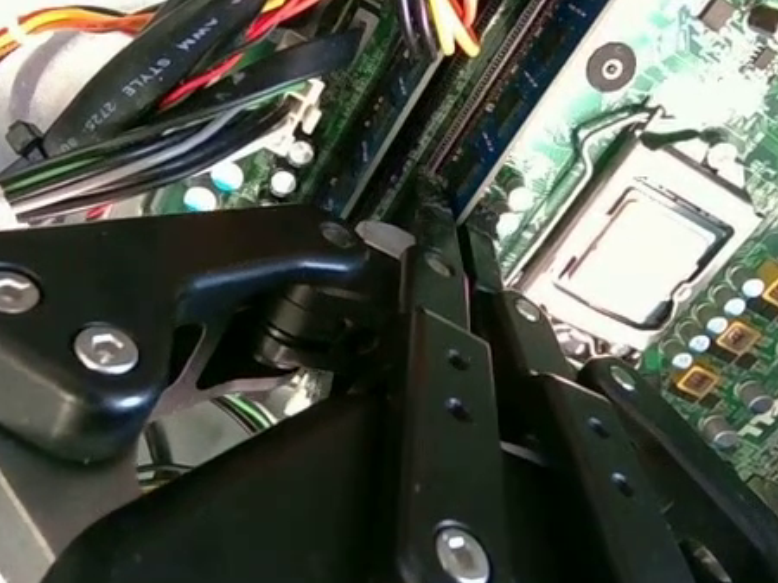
Determine the physical width of the processor socket at x=657, y=222. Measure in inches.

around 2.1 inches

How far is the processor socket at x=657, y=222 from me, looking through this camera in inches?

around 7.1 inches

